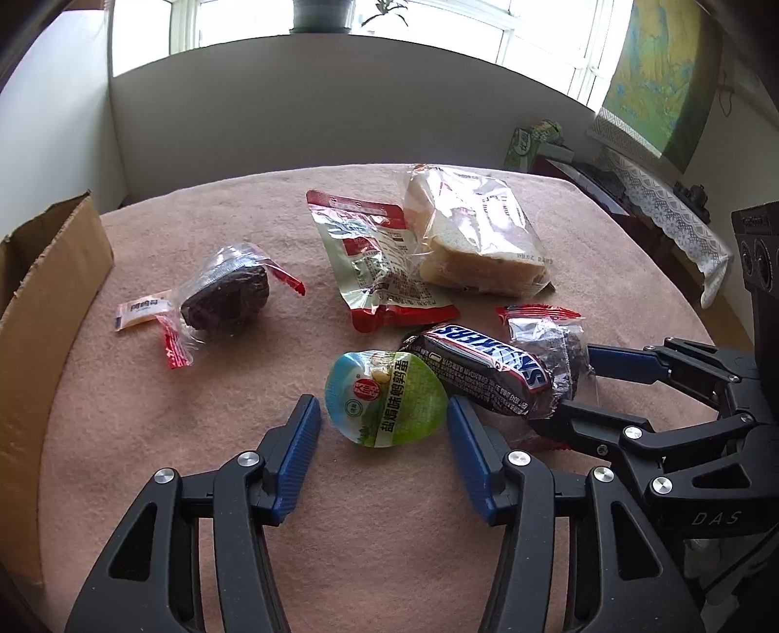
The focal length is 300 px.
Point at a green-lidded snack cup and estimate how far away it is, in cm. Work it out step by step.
Location: (384, 397)
Edges: (324, 399), (447, 399)
Apparent size = 447 - 324 = 123 px
Real size ≈ 4.7 cm
Distance from the camera = focal length · real size / apparent size = 300 · 4.7 / 123 = 11.5 cm
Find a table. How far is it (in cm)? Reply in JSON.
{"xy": [194, 414], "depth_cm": 11.0}
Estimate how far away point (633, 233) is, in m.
0.62
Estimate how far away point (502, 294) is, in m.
0.18
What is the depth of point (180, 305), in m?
0.12
